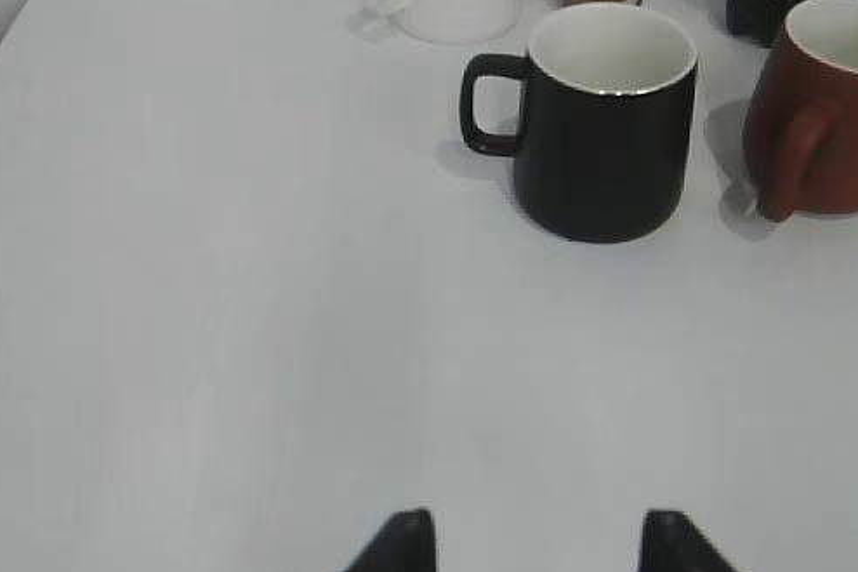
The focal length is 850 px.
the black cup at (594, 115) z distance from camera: 38.4cm
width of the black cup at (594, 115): 11.6cm
